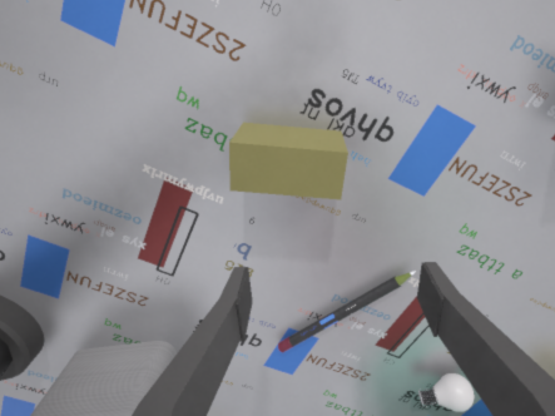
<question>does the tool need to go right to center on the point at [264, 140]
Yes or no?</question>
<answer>No.</answer>
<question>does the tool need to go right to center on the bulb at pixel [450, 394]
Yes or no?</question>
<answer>Yes.</answer>
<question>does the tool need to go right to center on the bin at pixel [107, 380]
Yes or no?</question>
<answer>No.</answer>
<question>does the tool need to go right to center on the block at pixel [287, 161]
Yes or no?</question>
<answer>No.</answer>
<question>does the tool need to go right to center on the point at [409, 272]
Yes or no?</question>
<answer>Yes.</answer>
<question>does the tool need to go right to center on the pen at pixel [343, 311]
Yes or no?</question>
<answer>Yes.</answer>
